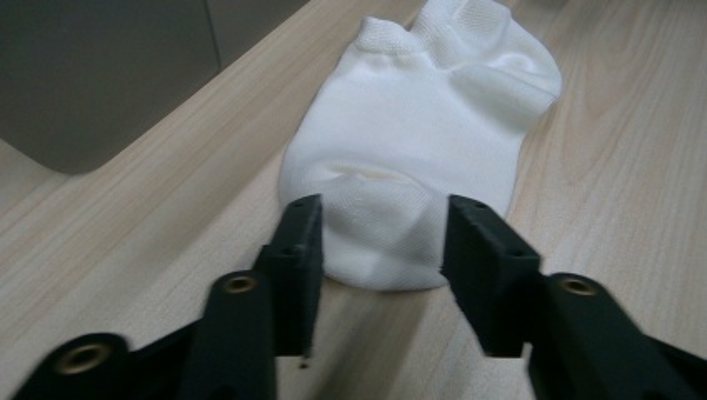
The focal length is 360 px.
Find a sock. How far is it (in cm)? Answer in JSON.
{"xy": [437, 92], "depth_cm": 15.4}
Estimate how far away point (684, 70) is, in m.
0.18
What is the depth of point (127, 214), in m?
0.12
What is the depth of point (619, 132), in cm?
16.0
